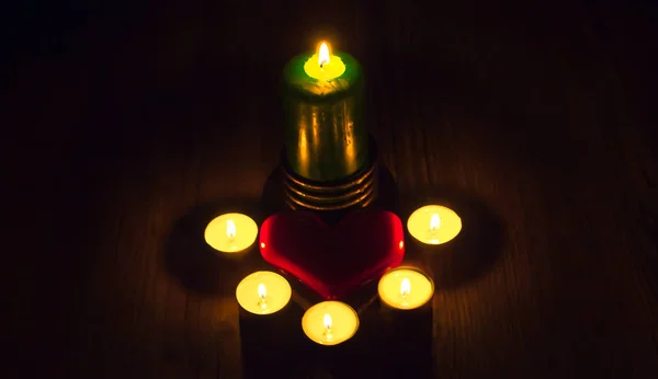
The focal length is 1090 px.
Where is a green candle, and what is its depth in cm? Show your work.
Location: (325, 115)
Edge pixels: (321, 44), (328, 181)
Span in the image = sqrt((328 - 321)**2 + (181 - 44)**2) = 137 px
Real span ~ 9.4 cm
Distance from the camera = focal length * real span / span in the image = 1090 * 9.4 / 137 = 74.8 cm
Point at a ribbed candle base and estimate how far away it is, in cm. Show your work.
Location: (332, 190)
Edge pixels: (285, 195), (376, 182)
Span in the image = sqrt((376 - 285)**2 + (195 - 182)**2) = 92 px
Real span ~ 6.6 cm
Distance from the camera = focal length * real span / span in the image = 1090 * 6.6 / 92 = 78.2 cm
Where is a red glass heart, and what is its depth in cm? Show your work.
Location: (333, 249)
Edge pixels: (260, 249), (404, 248)
Span in the image = sqrt((404 - 260)**2 + (249 - 248)**2) = 144 px
Real span ~ 9.9 cm
Distance from the camera = focal length * real span / span in the image = 1090 * 9.9 / 144 = 74.9 cm
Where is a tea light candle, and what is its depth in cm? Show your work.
Location: (434, 225)
Edge pixels: (407, 225), (461, 225)
Span in the image = 461 - 407 = 54 px
Real span ~ 3.9 cm
Distance from the camera = focal length * real span / span in the image = 1090 * 3.9 / 54 = 78.7 cm
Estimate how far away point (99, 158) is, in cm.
88.3
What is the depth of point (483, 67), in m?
0.964
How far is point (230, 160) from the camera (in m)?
0.879
